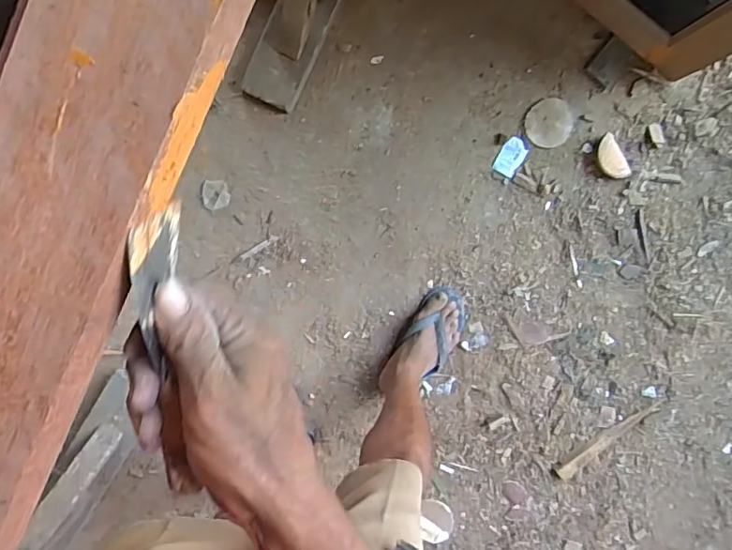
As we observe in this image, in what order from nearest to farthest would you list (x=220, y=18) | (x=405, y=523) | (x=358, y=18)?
(x=220, y=18)
(x=405, y=523)
(x=358, y=18)

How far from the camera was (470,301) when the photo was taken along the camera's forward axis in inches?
45.02

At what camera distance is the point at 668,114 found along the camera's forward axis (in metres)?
1.085

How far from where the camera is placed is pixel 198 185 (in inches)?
43.89

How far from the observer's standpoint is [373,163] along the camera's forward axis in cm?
111.0

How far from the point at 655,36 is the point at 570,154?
0.836 ft

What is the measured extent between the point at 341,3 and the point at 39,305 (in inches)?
38.42

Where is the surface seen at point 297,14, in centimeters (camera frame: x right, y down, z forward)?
(-12.2, -46.5, 96.9)

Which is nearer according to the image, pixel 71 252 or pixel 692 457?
pixel 71 252

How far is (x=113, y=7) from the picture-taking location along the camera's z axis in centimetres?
21.3

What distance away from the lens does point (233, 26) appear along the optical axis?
233 millimetres

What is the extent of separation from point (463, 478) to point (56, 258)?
108.4 cm

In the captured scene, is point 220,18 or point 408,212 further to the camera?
point 408,212

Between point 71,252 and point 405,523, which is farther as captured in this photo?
point 405,523

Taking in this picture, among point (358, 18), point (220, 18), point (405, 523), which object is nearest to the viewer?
point (220, 18)

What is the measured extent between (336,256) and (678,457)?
843 mm

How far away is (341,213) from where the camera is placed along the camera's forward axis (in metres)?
1.128

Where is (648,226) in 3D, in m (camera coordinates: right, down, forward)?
(0.572, -0.098, 1.101)

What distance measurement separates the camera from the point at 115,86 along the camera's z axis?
0.713 feet

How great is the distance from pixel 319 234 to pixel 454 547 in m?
0.736

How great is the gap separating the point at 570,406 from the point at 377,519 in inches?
25.89

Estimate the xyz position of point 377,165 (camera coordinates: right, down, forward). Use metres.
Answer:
(0.023, -0.223, 1.110)

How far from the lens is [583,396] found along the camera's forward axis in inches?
44.30
